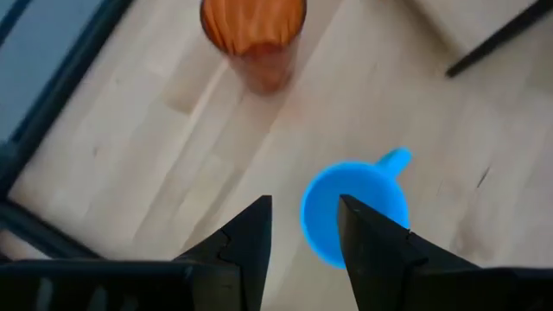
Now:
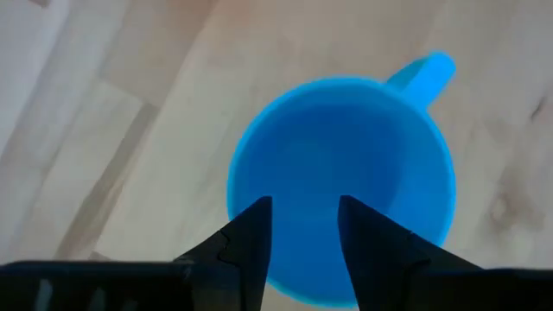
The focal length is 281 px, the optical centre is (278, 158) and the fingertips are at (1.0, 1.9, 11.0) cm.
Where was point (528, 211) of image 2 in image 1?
[479, 245]
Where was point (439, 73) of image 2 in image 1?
[403, 158]
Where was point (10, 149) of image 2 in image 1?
[161, 191]
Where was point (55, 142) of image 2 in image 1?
[186, 187]
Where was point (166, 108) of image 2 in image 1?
[248, 171]
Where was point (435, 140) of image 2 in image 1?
[399, 196]
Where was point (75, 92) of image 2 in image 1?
[198, 160]
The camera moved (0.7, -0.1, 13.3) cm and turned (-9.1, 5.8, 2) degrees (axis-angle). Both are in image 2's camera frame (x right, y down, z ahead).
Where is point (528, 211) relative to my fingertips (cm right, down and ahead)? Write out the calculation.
In image 1: (479, 245)
Lens distortion: small
Corrected for the turn = (479, 245) rotated by (9.1, -5.8, -2) degrees = (435, 188)
Parallax in x = 435 - 528 = -93 px
Pixels from centre = 435 - 278 = 157 px
Depth = (focal length × move right - pixels from centre × move ahead) / parallax = (281 × 0.7 - 157 × 13.3) / (-93) = (196.7 - 2088.1) / (-93) = -1891.4 / (-93) = 20.3 cm
Right of the camera ≈ 18.3 cm
Down from the camera ≈ 3.9 cm
Offset = (right, down, depth) - fingertips = (18.3, 3.9, 20.3) - (1.0, 1.9, 11.0) = (17.3, 2.0, 9.3) cm
Between the fingers? no
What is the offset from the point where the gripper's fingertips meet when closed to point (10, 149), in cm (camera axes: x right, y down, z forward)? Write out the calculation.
In image 1: (161, 191)
Lens distortion: small
Corrected for the turn = (161, 191) rotated by (9.1, -5.8, -2) degrees = (128, 151)
Parallax in x = 128 - 10 = 118 px
Pixels from centre = 128 - 278 = -150 px
Depth = (focal length × move right - pixels from centre × move ahead) / parallax = (281 × 0.7 - (-150) × 13.3) / 118 = (196.7 - (-1995)) / 118 = 2191.7 / 118 = 18.6 cm
Right of the camera ≈ -18.0 cm
Down from the camera ≈ -0.6 cm
Offset = (right, down, depth) - fingertips = (-18.0, -0.6, 18.6) - (1.0, 1.9, 11.0) = (-19.0, -2.5, 7.6) cm
Between the fingers? no
